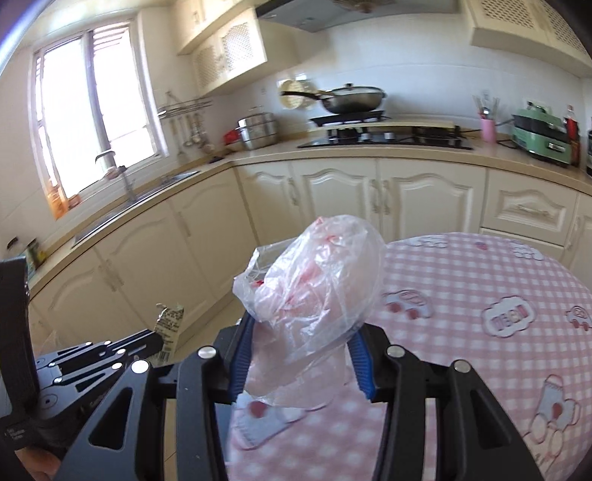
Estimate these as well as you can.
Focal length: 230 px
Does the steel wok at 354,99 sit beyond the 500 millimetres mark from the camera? yes
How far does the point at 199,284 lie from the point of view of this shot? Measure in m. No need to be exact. ~1.20 metres
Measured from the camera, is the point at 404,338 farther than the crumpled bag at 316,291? yes
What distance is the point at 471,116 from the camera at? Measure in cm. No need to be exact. ~82 centimetres
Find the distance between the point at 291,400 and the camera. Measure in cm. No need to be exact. ~11 centimetres
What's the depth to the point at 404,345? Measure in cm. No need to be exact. ~22 centimetres
